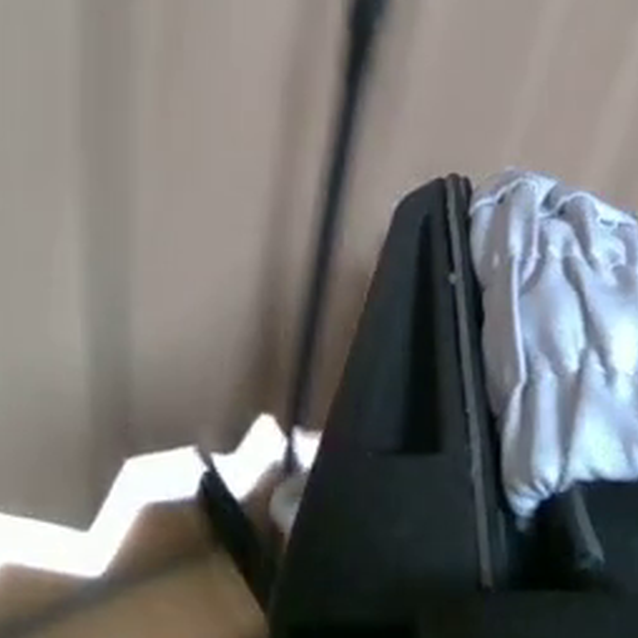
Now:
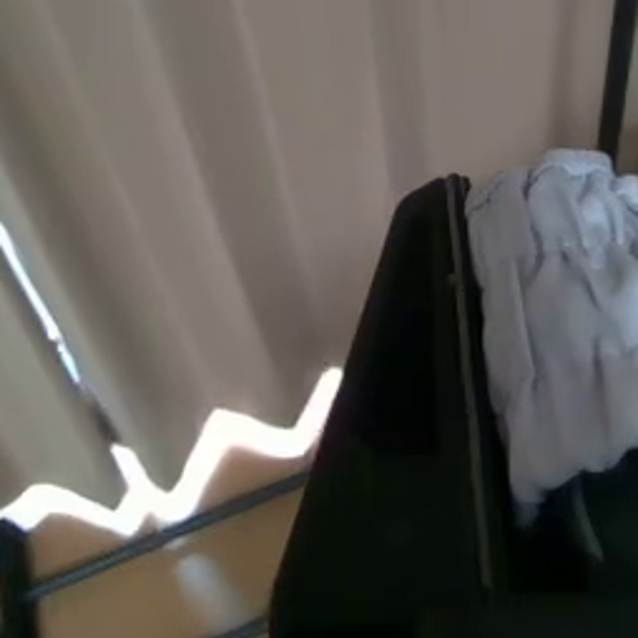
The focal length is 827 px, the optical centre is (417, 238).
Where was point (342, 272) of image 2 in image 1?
[14, 401]
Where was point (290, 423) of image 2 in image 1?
out of view
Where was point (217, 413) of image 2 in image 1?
out of view
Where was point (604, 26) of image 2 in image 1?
[320, 168]
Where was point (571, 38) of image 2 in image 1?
[287, 176]
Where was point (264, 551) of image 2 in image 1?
out of view
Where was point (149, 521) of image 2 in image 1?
out of view
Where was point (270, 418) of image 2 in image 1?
out of view
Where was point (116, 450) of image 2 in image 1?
out of view
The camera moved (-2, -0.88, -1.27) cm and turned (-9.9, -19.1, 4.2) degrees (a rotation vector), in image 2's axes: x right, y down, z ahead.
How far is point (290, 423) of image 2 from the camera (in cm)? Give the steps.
Same point in image 1: out of view, so can't triangulate
Depth ≈ 116.0 cm
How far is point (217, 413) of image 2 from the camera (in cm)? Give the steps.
Same point in image 1: out of view, so can't triangulate
Depth ≈ 113.4 cm
